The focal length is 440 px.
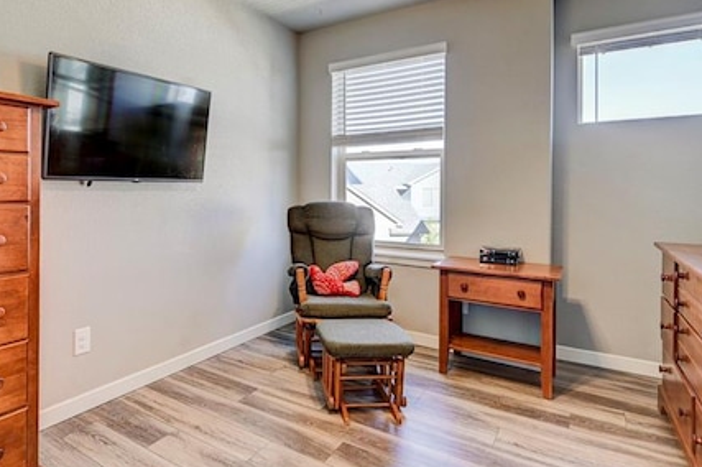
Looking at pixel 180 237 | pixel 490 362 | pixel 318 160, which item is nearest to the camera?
pixel 180 237

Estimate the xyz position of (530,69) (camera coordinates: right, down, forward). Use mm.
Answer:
(1181, -1118, 3147)

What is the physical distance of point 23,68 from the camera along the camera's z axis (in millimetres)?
1863

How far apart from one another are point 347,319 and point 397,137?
5.29 ft

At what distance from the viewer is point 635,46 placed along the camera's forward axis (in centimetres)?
314

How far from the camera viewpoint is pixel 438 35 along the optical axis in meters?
3.38

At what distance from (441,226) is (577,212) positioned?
0.89 m

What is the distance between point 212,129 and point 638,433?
2.96 meters

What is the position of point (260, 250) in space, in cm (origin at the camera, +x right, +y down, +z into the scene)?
(-76, 13, 356)

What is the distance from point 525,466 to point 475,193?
1.81 meters

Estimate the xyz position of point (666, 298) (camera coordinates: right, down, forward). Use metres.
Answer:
(1.58, 0.32, 2.57)

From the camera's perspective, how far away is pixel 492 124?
10.8ft

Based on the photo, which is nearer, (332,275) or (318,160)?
(332,275)

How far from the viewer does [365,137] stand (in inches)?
147

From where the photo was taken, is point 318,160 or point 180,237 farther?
point 318,160

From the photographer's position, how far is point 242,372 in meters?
2.88

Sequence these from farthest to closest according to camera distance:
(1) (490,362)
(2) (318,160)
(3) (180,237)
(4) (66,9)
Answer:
(2) (318,160) > (1) (490,362) > (3) (180,237) > (4) (66,9)

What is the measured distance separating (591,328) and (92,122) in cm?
339

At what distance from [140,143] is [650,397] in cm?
326

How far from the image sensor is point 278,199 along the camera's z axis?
12.3 feet

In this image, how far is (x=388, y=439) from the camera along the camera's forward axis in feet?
7.34

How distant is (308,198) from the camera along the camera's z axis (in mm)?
3996

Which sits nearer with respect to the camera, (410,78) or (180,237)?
(180,237)
